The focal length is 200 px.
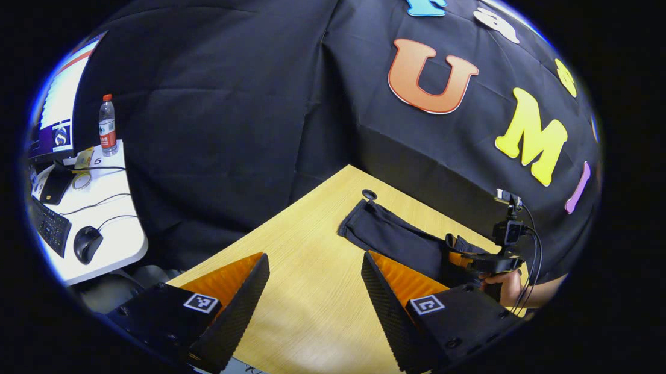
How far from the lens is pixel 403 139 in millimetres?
626

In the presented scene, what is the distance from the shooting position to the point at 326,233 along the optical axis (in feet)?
1.299

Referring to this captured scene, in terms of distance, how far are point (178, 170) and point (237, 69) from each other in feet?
1.535

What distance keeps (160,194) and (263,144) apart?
51.2 centimetres

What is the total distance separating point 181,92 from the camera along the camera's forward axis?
0.386 meters

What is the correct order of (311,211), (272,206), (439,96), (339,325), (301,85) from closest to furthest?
(339,325), (311,211), (439,96), (301,85), (272,206)

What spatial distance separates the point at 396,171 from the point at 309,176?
0.392 metres

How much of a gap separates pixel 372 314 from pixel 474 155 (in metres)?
0.611

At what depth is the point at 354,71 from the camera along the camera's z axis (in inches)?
22.83

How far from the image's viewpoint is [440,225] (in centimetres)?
59.4

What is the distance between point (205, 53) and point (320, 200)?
24.59 inches

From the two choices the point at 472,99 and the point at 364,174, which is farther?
the point at 364,174

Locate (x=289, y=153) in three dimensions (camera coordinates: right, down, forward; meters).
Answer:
(-0.180, -0.159, 0.775)

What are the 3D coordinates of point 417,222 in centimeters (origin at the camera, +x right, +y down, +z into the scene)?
(26.8, 12.9, 56.2)

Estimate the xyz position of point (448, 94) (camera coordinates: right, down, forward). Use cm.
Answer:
(39.3, -34.2, 49.1)

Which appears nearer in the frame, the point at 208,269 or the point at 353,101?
the point at 208,269

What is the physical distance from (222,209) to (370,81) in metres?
0.844

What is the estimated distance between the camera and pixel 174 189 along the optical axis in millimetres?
583

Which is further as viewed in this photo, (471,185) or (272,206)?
(272,206)

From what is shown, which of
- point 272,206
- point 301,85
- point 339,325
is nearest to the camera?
point 339,325

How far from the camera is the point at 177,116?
1.414 feet

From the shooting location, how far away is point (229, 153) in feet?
2.070

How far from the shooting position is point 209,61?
1.229ft
